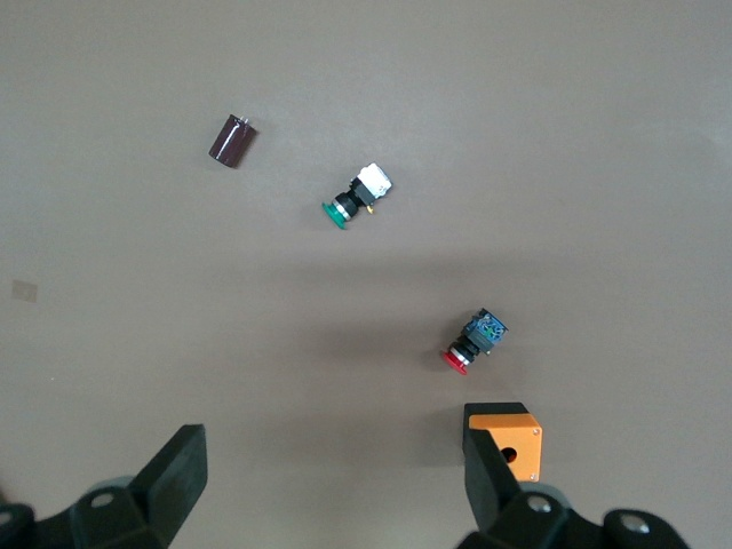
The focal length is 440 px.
depth reading for pixel column 166, row 205 - 20.4 inches
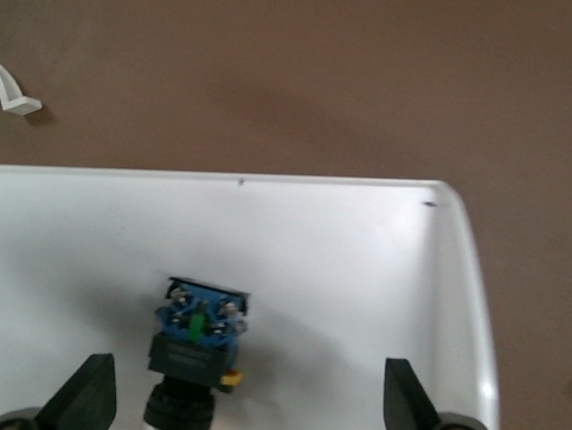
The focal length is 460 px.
depth reading for pixel column 89, row 404 - 5.2 inches
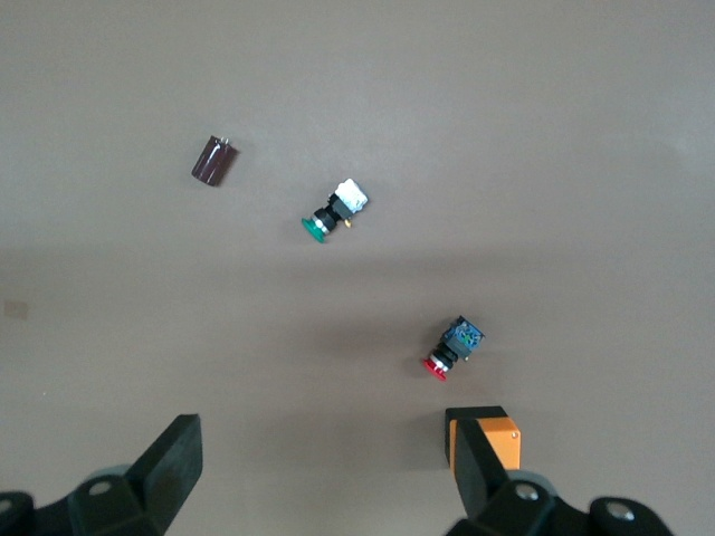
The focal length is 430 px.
depth reading for pixel column 145, row 446 - 22.7 inches
